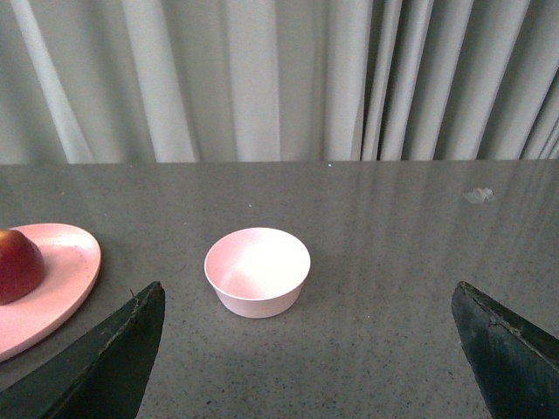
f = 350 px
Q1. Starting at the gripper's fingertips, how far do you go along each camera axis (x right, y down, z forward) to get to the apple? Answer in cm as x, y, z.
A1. (-30.6, 3.4, 29.9)

